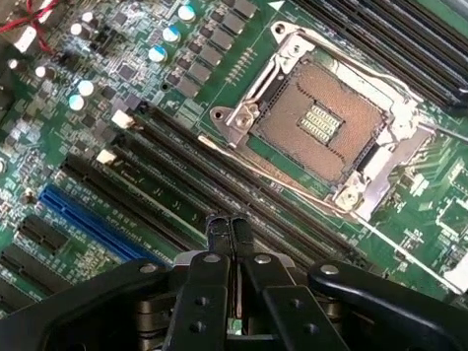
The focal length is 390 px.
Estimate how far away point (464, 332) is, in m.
0.076
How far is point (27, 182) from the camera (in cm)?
21.3
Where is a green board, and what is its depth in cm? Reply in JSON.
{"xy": [132, 26], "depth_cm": 20.9}
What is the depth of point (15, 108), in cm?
21.2
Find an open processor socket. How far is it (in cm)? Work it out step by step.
Position in the image: (328, 119)
Edge pixels: (255, 79), (400, 164)
Size in pixels = √((400 - 255)² + (164 - 79)²) = 168 px
True size ≈ 8.5 cm
Distance = focal length · true size / size in pixels = 390 · 8.5 / 168 = 19.7 cm
